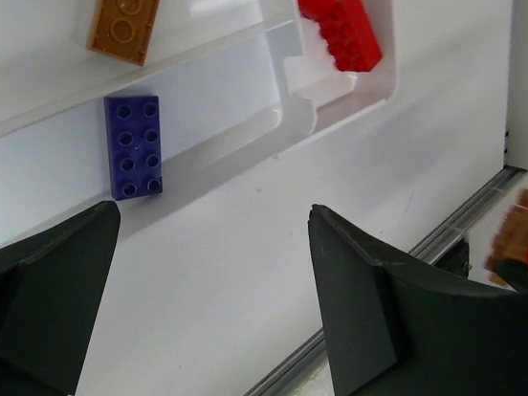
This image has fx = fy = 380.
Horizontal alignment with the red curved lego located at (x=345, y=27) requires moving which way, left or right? right
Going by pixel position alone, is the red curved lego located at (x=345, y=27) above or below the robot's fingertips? above
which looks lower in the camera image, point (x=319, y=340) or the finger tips point (x=319, y=340)
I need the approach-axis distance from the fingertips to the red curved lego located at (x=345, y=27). 181mm
